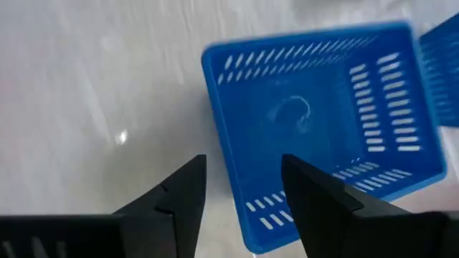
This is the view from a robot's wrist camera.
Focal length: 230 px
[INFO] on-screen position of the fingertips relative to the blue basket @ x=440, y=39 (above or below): below
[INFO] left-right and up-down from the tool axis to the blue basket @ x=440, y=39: 17.1 cm right, 5.8 cm up
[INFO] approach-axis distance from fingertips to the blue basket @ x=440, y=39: 11.6 cm
